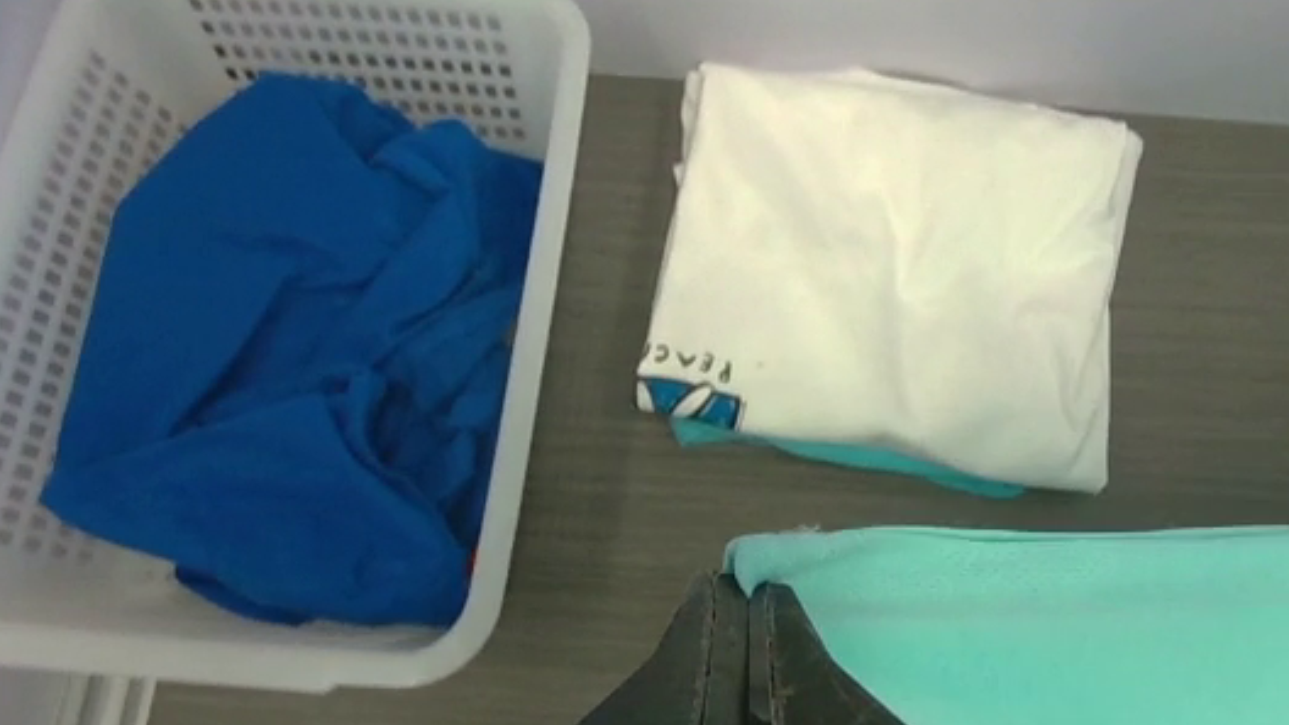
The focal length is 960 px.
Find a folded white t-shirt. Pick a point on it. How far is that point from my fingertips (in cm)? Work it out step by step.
Where the fingertips would meet: pixel (744, 594), depth ≈ 14.9 cm
Folded white t-shirt: pixel (899, 301), depth ≈ 50.0 cm
Ahead = object depth - fingertip depth = 50.0 - 14.9 = 35.1 cm
Right of the fingertips ≈ 7.3 cm
Down from the fingertips ≈ -10.9 cm
Distance = sqrt(ahead^2 + right^2 + down^2) = sqrt(35.1^2 + 7.3^2 + (-10.9)^2) = 37.5 cm
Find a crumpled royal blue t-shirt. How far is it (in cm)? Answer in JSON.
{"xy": [301, 350], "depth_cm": 44.6}
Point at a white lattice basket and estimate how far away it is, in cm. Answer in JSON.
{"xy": [538, 321], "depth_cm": 42.2}
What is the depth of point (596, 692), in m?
0.479
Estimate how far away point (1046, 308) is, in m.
0.506
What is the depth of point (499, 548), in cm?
39.2
